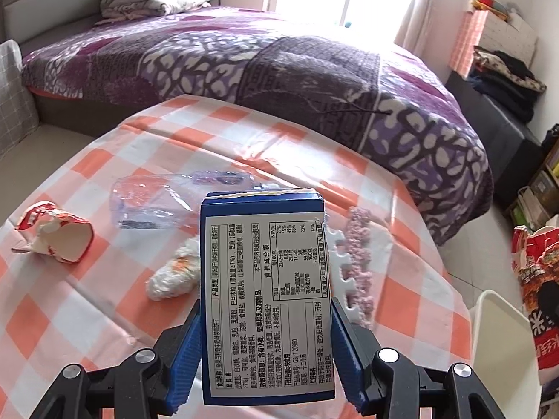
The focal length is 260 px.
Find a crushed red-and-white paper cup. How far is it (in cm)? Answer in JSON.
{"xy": [55, 231], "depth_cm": 20.2}
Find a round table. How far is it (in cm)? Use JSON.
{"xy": [59, 342], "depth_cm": 18.3}
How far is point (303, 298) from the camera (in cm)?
10.7
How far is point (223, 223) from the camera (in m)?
0.12
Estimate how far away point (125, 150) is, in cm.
34.0
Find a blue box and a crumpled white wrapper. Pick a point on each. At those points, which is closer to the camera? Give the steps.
Blue box: at (266, 299), depth ≈ 10.7 cm
Crumpled white wrapper: at (174, 274), depth ≈ 21.9 cm
Depths: 10.7 < 21.9
Answer: blue box
